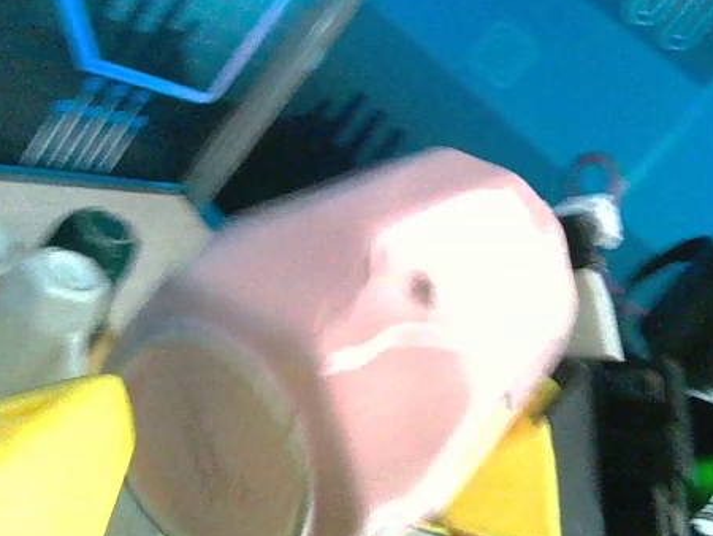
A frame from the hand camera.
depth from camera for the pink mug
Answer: Approximately 101 millimeters.
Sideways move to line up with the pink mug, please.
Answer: Estimate: 18 millimeters to the left.
